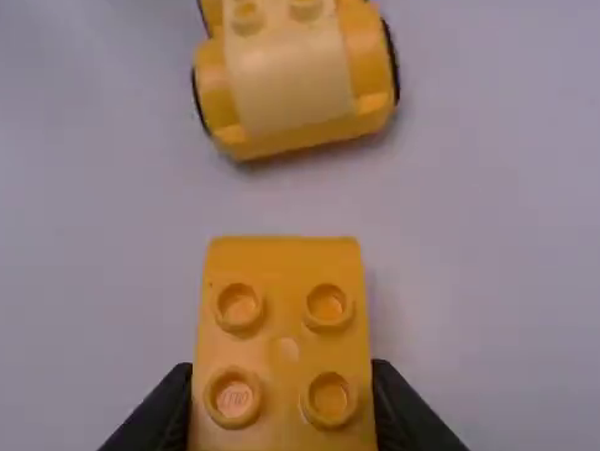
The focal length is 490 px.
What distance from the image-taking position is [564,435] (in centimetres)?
10.6

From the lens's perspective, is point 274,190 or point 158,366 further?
point 274,190

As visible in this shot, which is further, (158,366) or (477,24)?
(477,24)

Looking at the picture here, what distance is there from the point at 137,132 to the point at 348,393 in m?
0.132

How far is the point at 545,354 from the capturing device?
11.4 cm

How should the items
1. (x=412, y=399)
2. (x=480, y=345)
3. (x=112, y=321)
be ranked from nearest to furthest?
1. (x=412, y=399)
2. (x=480, y=345)
3. (x=112, y=321)

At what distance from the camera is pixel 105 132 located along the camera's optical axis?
18.0 cm

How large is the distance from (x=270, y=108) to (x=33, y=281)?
0.095 meters

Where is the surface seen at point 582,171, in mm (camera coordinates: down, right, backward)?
(-15, 77, -135)

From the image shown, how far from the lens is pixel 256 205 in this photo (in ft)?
0.493

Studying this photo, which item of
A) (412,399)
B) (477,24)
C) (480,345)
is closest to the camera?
(412,399)

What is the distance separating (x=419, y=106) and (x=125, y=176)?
10.2cm

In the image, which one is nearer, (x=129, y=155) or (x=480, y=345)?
(x=480, y=345)

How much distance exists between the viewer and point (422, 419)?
0.069m

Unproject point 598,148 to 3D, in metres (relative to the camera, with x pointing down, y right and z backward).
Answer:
(-0.021, 0.083, -0.137)

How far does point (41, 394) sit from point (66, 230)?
0.054 metres

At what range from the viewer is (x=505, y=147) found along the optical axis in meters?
0.143

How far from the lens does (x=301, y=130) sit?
0.455 feet

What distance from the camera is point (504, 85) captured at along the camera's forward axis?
15.4 centimetres

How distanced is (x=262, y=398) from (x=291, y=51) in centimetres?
8.9

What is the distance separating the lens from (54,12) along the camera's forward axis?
0.749 ft

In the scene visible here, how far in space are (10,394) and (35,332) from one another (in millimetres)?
18

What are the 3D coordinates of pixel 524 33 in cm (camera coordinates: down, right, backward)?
(-6.4, 7.5, -16.2)
